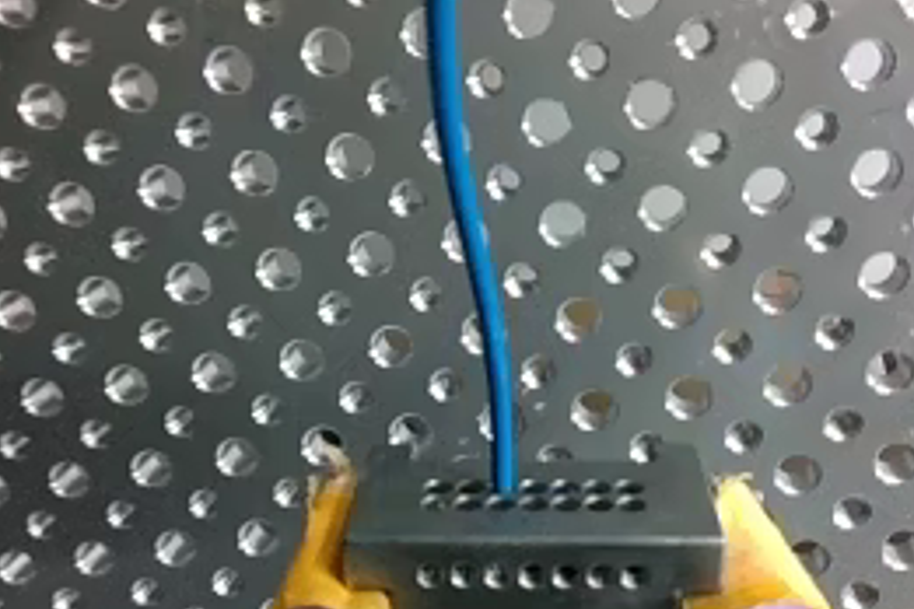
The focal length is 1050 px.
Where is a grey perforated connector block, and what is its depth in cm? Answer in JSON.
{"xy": [576, 554], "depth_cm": 11.4}
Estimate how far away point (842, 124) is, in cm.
19.9
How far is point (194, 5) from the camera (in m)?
0.205
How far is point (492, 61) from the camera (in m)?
0.202
